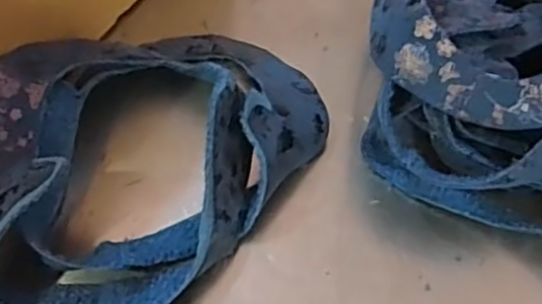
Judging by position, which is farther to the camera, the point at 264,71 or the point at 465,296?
the point at 264,71

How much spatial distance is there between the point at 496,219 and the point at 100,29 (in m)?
0.344

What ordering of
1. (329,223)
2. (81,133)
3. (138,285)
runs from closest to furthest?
(138,285), (329,223), (81,133)

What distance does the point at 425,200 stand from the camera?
1.436 ft

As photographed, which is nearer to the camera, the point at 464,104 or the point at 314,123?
the point at 464,104

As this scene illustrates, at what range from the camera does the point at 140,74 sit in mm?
503

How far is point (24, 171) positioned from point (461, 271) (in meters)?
0.281

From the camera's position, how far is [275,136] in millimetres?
417

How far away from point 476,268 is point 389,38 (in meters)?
0.159

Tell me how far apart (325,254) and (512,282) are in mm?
121

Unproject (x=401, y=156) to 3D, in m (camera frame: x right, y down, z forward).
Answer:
(0.083, 0.003, 0.406)

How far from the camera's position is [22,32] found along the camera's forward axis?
43.7 cm

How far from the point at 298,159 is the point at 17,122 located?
0.184m

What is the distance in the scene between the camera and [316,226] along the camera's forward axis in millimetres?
429

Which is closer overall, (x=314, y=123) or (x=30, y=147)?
(x=30, y=147)

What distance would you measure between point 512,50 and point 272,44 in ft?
0.654

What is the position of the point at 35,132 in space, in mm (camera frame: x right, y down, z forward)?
(-151, -12, 411)

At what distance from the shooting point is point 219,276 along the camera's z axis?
405 mm

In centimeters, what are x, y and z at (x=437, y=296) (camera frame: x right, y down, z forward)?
(10.3, 8.9, 39.8)

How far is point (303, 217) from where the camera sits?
1.424 ft

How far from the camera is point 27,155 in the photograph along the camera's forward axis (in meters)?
0.402

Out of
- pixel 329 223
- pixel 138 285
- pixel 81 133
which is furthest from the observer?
pixel 81 133

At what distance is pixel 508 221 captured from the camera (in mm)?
422
